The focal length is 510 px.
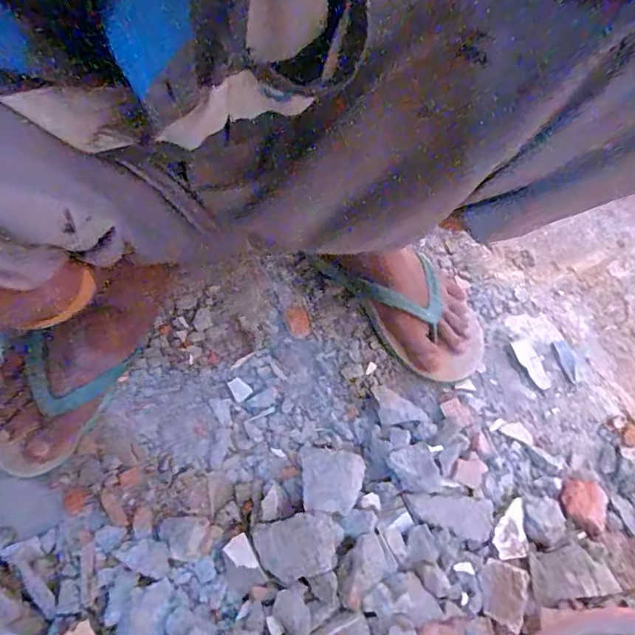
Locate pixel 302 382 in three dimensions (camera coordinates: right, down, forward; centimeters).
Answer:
(-1.7, 7.2, 56.3)

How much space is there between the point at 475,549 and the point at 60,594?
0.367 metres

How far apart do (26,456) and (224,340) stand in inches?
8.77

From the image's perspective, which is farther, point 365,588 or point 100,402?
point 100,402

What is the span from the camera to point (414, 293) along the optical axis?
566mm

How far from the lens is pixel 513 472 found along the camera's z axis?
1.709ft

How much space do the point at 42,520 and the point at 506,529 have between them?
434mm

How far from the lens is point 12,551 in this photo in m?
0.447

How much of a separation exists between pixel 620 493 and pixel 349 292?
353 millimetres

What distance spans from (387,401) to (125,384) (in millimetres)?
278

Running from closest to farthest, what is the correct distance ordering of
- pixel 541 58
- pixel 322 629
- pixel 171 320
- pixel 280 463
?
1. pixel 541 58
2. pixel 322 629
3. pixel 280 463
4. pixel 171 320

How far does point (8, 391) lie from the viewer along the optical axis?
493 mm

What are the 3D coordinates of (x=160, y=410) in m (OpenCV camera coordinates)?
(-0.165, 0.098, 0.535)

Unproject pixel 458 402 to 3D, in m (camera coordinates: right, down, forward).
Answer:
(0.153, 0.092, 0.548)

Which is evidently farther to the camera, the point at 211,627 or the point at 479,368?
the point at 479,368

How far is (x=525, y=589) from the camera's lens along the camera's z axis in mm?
458

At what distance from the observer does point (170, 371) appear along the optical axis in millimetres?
556

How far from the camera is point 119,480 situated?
19.35 inches

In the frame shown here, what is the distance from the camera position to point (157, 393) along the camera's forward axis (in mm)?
544

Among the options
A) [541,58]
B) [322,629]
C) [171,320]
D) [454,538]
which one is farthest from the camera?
[171,320]

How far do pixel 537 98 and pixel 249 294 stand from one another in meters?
0.408

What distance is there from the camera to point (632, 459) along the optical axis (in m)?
0.535
